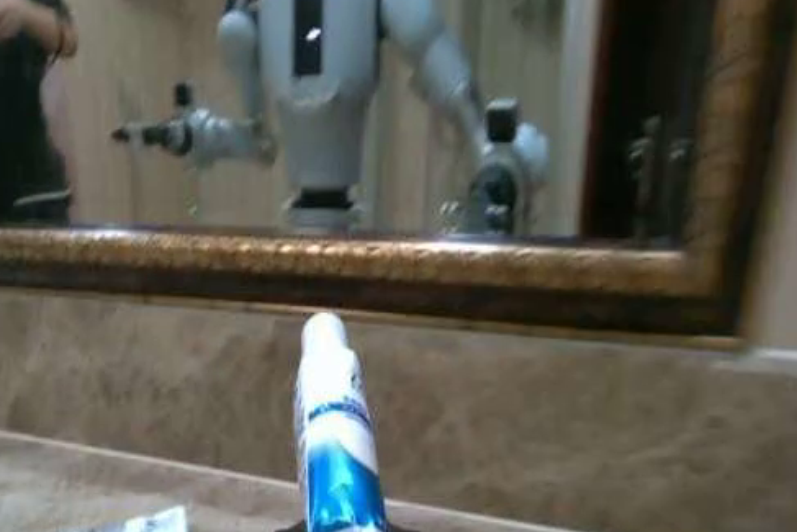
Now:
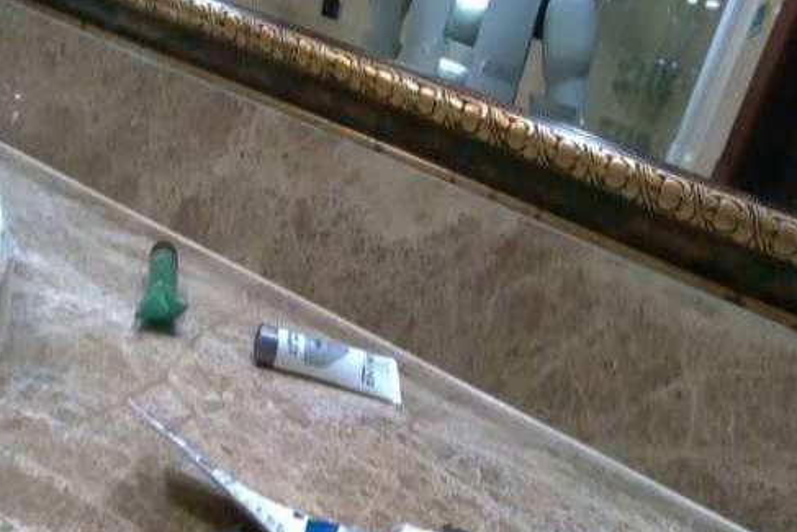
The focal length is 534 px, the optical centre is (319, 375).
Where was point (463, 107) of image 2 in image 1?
[195, 248]
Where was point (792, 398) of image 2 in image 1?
[539, 398]
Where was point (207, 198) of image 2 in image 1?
[28, 396]
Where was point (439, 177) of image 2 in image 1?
[201, 309]
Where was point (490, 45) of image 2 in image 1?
[337, 66]
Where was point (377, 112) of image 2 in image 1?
[135, 274]
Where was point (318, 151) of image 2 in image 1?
[100, 323]
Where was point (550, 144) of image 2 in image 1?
[272, 255]
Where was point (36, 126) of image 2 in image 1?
out of view
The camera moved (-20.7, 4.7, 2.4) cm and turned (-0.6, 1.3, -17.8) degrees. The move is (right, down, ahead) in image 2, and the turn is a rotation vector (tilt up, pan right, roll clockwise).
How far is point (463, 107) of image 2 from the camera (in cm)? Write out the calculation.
Match in image 1: (195, 248)
Lens distortion: small, but non-square pixels can throw off triangulation
Estimated depth ~ 43.9 cm
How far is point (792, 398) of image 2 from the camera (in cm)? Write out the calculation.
Match in image 1: (539, 398)
Lens distortion: small
With the camera's turn undone = (539, 398) rotated by (0.6, -1.3, 17.8) degrees = (508, 456)
Shift in x = 508 - 792 = -284 px
Pixels from centre = 508 - 319 = 189 px
Depth = (focal length * move right - pixels from centre * move ahead) / shift = (534 * (-20.7) - 189 * 2.4) / (-284) = (-11053.8 - 453.6) / (-284) = -11507.4 / (-284) = 40.5 cm
